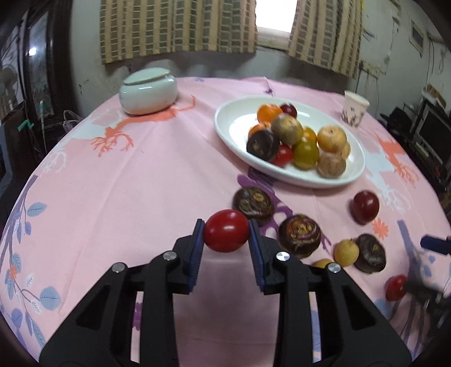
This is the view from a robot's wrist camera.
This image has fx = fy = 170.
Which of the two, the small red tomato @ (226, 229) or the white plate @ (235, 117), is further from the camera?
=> white plate
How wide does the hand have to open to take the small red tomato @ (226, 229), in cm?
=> 2.9
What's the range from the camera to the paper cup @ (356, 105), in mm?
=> 293
